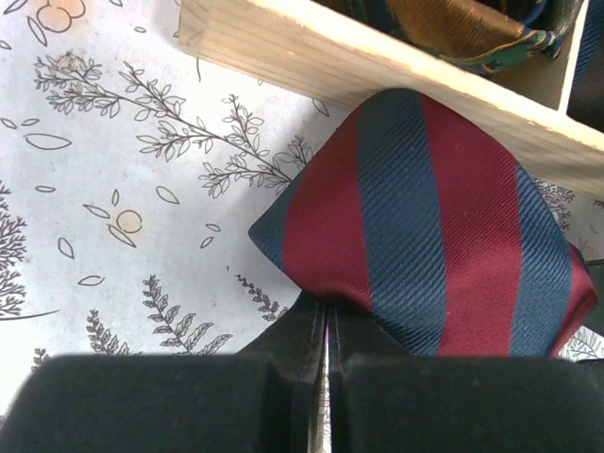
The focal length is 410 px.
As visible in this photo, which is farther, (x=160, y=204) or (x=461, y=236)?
(x=160, y=204)

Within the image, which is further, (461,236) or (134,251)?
(134,251)

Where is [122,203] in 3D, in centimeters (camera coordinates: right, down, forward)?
(-5.6, -0.7, 13.2)

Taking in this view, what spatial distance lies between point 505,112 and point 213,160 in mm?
94

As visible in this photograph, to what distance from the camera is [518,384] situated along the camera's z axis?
31 millimetres

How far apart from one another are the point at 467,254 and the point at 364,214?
2.9 cm

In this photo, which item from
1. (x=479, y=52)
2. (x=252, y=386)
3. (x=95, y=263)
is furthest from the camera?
(x=95, y=263)

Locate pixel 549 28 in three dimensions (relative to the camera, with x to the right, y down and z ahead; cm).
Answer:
(5.7, -4.6, 8.9)

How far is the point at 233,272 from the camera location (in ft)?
0.470

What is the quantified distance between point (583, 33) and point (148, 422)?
179 millimetres

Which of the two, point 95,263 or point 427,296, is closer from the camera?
point 427,296

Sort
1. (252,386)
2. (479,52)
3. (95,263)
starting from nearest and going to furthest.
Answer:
(252,386) → (479,52) → (95,263)

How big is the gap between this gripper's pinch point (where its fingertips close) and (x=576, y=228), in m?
0.136

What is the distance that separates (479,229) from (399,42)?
53 mm

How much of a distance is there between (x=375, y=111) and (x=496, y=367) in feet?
0.308

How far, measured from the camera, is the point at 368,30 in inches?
3.93

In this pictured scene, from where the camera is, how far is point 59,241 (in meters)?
0.128

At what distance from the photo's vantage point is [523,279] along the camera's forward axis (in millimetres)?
105

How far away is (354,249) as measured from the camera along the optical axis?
0.103 meters

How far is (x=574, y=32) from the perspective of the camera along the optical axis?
12.0cm

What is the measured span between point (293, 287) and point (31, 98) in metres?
0.099

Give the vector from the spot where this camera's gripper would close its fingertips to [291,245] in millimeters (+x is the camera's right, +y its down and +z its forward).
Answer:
(-13, -15, -40)

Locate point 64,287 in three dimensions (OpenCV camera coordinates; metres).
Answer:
(-0.072, 0.019, 0.129)

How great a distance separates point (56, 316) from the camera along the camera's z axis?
0.422 ft

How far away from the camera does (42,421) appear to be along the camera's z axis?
32 mm

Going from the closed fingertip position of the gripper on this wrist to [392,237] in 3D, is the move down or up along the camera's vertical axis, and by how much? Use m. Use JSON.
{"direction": "up", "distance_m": 0.018}

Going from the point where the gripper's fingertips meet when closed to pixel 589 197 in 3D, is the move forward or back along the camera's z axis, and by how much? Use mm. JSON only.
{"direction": "forward", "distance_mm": 44}
